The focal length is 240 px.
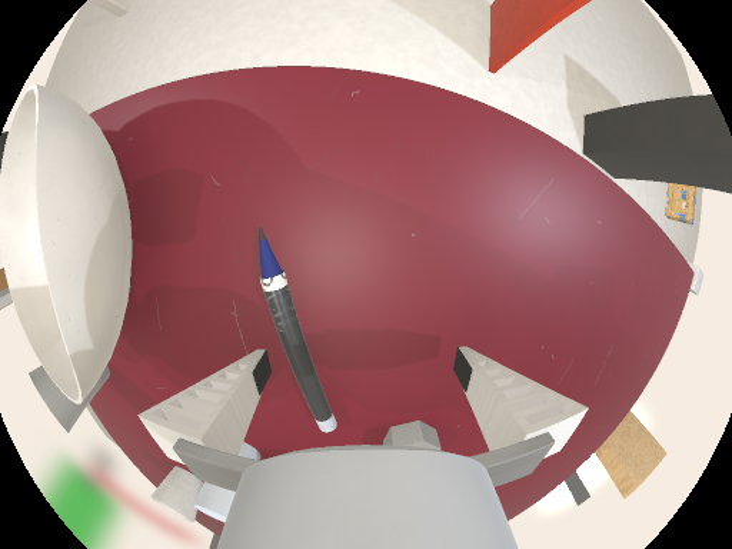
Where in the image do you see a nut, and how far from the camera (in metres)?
(413, 435), 0.147 metres

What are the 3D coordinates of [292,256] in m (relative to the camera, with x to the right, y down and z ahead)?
(-0.038, -0.009, 0.120)

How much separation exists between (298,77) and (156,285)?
157 mm

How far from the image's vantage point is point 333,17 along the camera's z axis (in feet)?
2.170

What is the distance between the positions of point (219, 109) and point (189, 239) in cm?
7.7

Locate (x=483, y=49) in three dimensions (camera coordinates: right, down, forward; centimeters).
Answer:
(56.0, -106.9, 70.2)

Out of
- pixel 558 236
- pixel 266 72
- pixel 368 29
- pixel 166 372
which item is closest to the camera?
pixel 266 72

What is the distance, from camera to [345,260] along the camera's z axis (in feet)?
0.398

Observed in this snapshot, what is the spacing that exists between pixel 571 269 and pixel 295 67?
20.6cm

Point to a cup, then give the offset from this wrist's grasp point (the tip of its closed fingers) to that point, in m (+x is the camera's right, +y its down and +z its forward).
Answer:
[189,483], offset (-0.272, 0.277, 0.079)

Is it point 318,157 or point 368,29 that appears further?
point 368,29

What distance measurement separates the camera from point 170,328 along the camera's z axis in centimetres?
13.5

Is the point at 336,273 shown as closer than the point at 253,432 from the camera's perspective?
Yes

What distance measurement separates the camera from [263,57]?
721 millimetres

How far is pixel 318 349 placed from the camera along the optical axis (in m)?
0.137

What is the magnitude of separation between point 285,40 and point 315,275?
4.113 ft

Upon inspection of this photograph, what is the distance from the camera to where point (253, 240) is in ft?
0.386

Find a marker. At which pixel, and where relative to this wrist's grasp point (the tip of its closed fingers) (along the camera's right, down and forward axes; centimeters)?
(292, 335), offset (-3.6, -1.6, -0.4)

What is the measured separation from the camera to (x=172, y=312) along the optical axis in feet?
0.429

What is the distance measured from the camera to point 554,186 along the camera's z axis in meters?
0.108
